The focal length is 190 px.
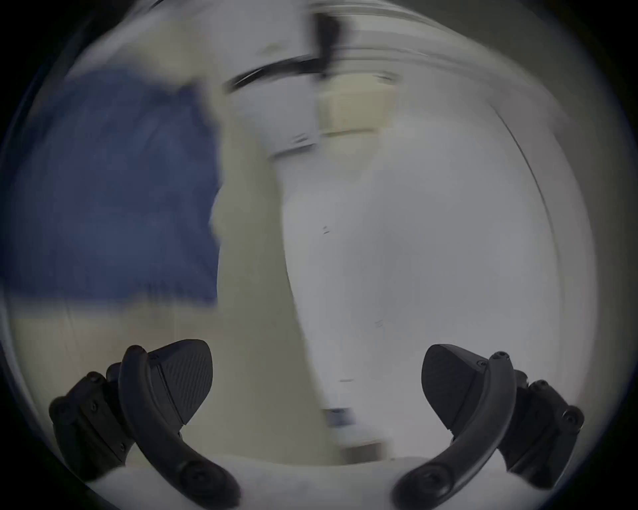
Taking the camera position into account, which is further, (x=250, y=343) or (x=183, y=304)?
(x=250, y=343)

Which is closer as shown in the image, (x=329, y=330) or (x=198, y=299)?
(x=198, y=299)

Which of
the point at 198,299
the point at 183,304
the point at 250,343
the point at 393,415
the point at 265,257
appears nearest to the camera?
the point at 183,304

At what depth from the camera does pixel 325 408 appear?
928 mm

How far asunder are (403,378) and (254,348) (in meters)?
1.041

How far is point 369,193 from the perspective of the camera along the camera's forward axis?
118.8 centimetres

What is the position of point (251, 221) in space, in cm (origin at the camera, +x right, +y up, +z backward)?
(-25.9, 12.8, -67.9)

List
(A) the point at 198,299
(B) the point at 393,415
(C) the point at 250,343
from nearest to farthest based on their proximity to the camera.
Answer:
1. (A) the point at 198,299
2. (C) the point at 250,343
3. (B) the point at 393,415

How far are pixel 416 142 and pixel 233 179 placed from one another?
1395 millimetres

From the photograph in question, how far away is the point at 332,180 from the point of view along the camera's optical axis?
1.233 m

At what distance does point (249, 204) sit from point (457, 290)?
4.283ft

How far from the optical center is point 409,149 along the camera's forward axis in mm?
1199

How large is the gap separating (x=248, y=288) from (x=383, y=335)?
87.5cm

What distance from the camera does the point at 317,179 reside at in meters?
1.247

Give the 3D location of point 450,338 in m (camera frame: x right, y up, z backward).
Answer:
(0.873, -0.555, -0.983)

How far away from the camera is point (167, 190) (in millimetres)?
273

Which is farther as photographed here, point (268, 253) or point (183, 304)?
point (268, 253)

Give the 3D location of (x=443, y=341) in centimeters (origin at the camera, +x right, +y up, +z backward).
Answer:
(81.5, -56.4, -98.9)

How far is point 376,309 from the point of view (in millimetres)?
1081

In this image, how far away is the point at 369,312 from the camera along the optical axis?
3.554 ft

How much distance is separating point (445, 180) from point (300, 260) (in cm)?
120.9

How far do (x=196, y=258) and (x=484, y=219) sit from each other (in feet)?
5.503

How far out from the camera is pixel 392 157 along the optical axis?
3.960ft
